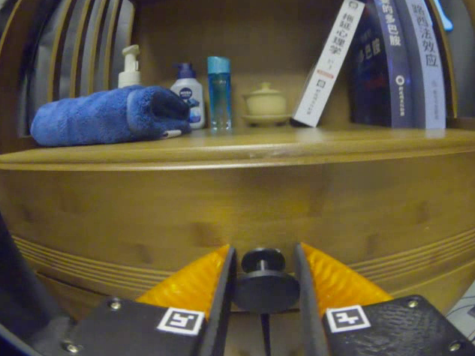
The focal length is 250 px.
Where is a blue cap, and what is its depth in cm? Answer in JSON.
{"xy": [185, 70], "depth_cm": 39.4}
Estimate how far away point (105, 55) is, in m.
0.33
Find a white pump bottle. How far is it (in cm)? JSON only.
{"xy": [129, 68], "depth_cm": 35.8}
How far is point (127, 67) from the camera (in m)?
0.36
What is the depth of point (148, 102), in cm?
20.3
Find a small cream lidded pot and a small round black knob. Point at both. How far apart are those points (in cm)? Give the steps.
Small cream lidded pot: at (264, 103), depth: about 37.9 cm
Small round black knob: at (263, 283), depth: about 10.8 cm
Gap in the image plane: about 16.8 cm
Depth gap = 37.9 - 10.8 = 27.1 cm
Straight-line distance = sqrt(gap in the image plane^2 + depth gap^2) = sqrt(16.8^2 + 27.1^2) = 31.9 cm
